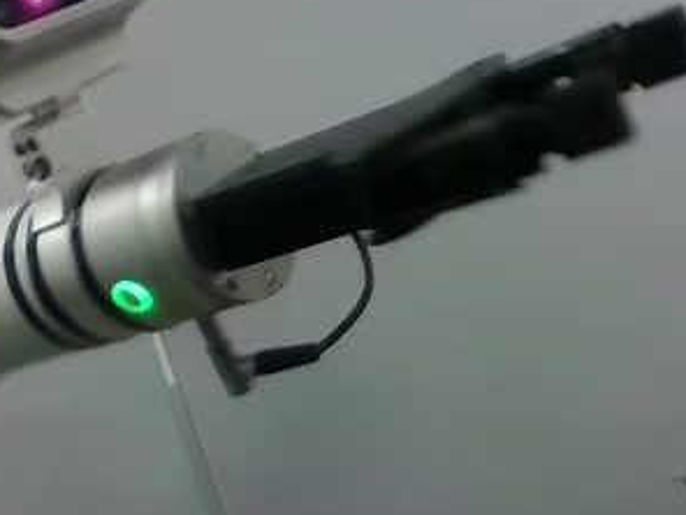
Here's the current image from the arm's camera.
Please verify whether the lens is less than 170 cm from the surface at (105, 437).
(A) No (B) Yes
B

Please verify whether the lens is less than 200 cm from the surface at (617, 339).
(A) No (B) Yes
B

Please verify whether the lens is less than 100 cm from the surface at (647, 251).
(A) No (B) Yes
B

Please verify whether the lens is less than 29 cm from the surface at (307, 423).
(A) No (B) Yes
A

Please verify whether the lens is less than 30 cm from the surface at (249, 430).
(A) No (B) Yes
A

